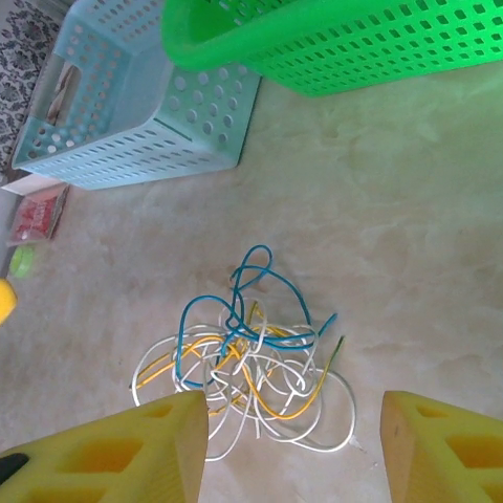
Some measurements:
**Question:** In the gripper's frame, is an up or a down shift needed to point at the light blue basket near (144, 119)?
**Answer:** Go up.

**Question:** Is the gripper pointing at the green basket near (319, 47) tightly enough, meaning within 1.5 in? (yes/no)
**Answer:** no

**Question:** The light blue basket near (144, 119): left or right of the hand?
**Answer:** That's left.

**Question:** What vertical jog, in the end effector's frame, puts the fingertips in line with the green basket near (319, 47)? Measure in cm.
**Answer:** Move the gripper 7.7 cm up.

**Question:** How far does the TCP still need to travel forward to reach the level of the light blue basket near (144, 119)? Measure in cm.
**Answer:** It's 20.3 cm.

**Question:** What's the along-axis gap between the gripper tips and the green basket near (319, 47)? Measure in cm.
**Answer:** Around 16.2 cm forward.

